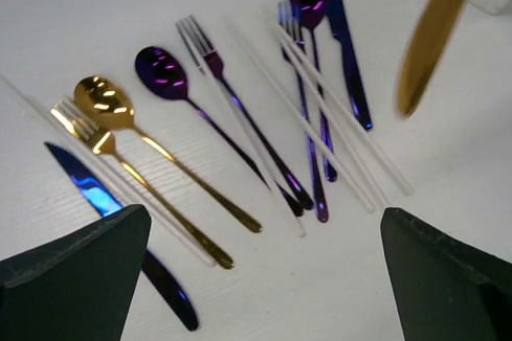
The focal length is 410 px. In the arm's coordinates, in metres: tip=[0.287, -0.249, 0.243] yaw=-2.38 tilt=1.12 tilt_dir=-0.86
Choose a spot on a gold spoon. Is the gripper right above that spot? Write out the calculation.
Gold spoon: at (104, 101)
Going straight down, the gripper lands at: (248, 244)
Offset right in the picture: about -0.132 m
Offset up in the picture: about 0.121 m
Picture right, in the arm's axes = (cos(yaw), sin(yaw)) = (cos(-2.38), sin(-2.38)) = (-0.724, -0.690)
Picture up, in the arm's axes = (-sin(yaw), cos(yaw)) = (0.690, -0.724)
Move = offset right * picture right + offset up * picture up = -0.132 * (-0.724, -0.690) + 0.121 * (0.690, -0.724) = (0.179, 0.003) m
Target = tip + move = (0.287, -0.249) + (0.179, 0.003) = (0.466, -0.246) m
Distance to move = sqrt(0.179^2 + 0.003^2) = 0.179 m
Lined up (within 0.02 m)? 0.179 >= 0.02, so no
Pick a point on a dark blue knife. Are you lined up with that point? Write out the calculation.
Dark blue knife: at (90, 188)
Going straight down, the gripper lands at: (248, 244)
Offset right in the picture: about -0.143 m
Offset up in the picture: about 0.048 m
Picture right, in the arm's axes = (cos(yaw), sin(yaw)) = (cos(-2.38), sin(-2.38)) = (-0.724, -0.690)
Picture up, in the arm's axes = (-sin(yaw), cos(yaw)) = (0.690, -0.724)
Move = offset right * picture right + offset up * picture up = -0.143 * (-0.724, -0.690) + 0.048 * (0.690, -0.724) = (0.137, 0.064) m
Target = tip + move = (0.287, -0.249) + (0.137, 0.064) = (0.424, -0.185) m
Distance to move = sqrt(0.137^2 + 0.064^2) = 0.151 m
Lined up (within 0.02 m)? 0.151 >= 0.02, so no
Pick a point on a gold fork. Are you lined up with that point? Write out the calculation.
Gold fork: at (106, 143)
Going straight down, the gripper lands at: (248, 244)
Offset right in the picture: about -0.132 m
Offset up in the picture: about 0.089 m
Picture right, in the arm's axes = (cos(yaw), sin(yaw)) = (cos(-2.38), sin(-2.38)) = (-0.724, -0.690)
Picture up, in the arm's axes = (-sin(yaw), cos(yaw)) = (0.690, -0.724)
Move = offset right * picture right + offset up * picture up = -0.132 * (-0.724, -0.690) + 0.089 * (0.690, -0.724) = (0.157, 0.027) m
Target = tip + move = (0.287, -0.249) + (0.157, 0.027) = (0.444, -0.222) m
Distance to move = sqrt(0.157^2 + 0.027^2) = 0.159 m
Lined up (within 0.02 m)? 0.159 >= 0.02, so no
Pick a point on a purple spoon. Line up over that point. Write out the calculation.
Purple spoon: at (162, 73)
Going straight down, the gripper lands at: (248, 244)
Offset right in the picture: about -0.081 m
Offset up in the picture: about 0.149 m
Picture right, in the arm's axes = (cos(yaw), sin(yaw)) = (cos(-2.38), sin(-2.38)) = (-0.724, -0.690)
Picture up, in the arm's axes = (-sin(yaw), cos(yaw)) = (0.690, -0.724)
Move = offset right * picture right + offset up * picture up = -0.081 * (-0.724, -0.690) + 0.149 * (0.690, -0.724) = (0.161, -0.052) m
Target = tip + move = (0.287, -0.249) + (0.161, -0.052) = (0.448, -0.301) m
Distance to move = sqrt(0.161^2 + (-0.052)^2) = 0.169 m
Lined up to begin with (within 0.02 m)? 0.169 >= 0.02, so no
